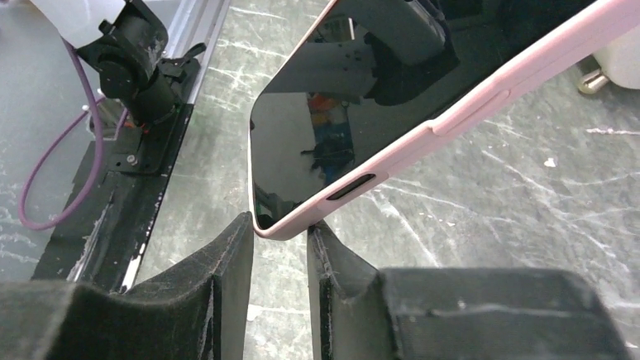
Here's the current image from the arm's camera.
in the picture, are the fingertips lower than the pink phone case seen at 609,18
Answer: Yes.
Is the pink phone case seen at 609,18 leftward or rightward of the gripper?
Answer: Right, no doubt.
